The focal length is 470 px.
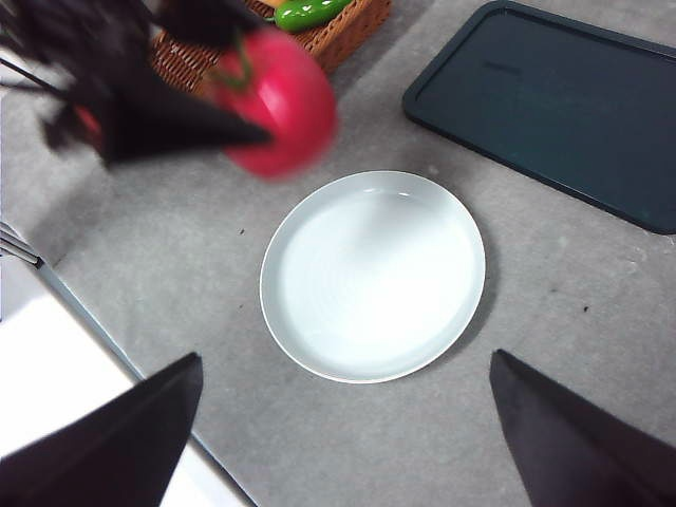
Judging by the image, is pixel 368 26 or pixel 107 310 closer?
pixel 107 310

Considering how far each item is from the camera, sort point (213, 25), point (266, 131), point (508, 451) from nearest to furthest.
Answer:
point (266, 131)
point (213, 25)
point (508, 451)

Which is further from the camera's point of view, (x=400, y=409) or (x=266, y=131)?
(x=400, y=409)

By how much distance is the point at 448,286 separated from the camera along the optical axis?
371 millimetres

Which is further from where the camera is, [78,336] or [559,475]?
[78,336]

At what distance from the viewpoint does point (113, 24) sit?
234mm

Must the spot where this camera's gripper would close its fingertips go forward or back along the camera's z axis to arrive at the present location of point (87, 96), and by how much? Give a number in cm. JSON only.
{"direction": "forward", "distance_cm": 9.9}

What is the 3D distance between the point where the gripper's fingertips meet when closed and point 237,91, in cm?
17.0

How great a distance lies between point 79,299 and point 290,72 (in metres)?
0.36

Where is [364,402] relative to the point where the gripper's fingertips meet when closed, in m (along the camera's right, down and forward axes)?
(0.013, 0.083, 0.232)

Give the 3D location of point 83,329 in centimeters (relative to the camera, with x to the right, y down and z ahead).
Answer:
(-25.3, 7.4, 46.2)

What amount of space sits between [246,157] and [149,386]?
0.17 meters

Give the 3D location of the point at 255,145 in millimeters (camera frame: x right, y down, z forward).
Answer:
(-46, -54, 240)

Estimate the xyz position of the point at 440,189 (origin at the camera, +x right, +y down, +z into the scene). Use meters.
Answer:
(0.078, -0.052, 0.395)

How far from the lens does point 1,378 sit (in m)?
0.46

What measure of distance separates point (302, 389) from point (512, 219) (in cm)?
21.6

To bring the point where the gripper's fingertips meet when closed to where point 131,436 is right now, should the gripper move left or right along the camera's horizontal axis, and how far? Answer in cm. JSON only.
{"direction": "left", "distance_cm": 4.1}

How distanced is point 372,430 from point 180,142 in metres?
0.24

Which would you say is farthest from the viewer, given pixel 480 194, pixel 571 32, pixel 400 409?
pixel 571 32

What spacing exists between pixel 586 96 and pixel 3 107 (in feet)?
2.44

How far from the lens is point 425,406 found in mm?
342

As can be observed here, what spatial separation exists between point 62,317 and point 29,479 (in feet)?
1.54

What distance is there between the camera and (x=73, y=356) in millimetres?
450

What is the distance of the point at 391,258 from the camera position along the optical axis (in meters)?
0.40

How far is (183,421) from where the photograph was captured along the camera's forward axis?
0.361ft

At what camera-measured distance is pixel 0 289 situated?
20.29 inches

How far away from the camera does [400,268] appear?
0.39m
